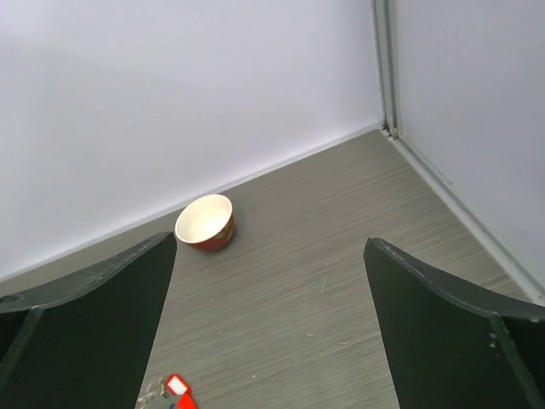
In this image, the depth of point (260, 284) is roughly 0.55 m.
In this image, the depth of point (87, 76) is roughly 0.57 m.
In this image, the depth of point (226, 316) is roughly 0.53 m.
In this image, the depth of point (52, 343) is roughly 0.07 m.
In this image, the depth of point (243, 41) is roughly 0.59 m.
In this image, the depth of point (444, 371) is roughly 0.08 m.
